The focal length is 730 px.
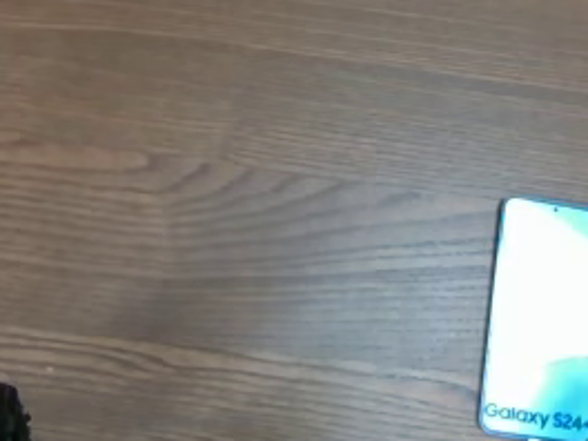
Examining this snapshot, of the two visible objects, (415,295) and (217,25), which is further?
(217,25)

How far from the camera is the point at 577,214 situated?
1.605 feet

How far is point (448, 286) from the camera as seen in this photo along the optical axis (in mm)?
488

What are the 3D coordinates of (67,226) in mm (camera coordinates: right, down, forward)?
(-146, 3, 496)

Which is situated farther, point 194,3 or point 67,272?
point 194,3

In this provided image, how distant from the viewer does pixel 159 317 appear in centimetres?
48.4

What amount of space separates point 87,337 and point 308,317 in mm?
140

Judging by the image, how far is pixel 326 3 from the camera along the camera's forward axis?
1.738ft

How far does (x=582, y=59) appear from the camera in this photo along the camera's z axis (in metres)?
0.521

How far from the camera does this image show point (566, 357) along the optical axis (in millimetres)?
471

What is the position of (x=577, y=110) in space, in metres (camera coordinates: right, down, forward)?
(0.211, -0.082, 0.513)

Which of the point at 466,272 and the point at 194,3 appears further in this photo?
the point at 194,3

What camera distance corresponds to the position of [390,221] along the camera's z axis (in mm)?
497

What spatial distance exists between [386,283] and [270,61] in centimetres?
17.9

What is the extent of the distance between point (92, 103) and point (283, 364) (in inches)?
8.69

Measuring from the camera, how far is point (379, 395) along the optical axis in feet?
1.555

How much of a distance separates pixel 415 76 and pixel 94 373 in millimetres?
294

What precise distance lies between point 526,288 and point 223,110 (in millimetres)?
242

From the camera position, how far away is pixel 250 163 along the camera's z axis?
50.5 centimetres

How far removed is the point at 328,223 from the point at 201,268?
89mm

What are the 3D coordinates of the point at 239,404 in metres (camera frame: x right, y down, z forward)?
(-0.033, 0.115, 0.473)
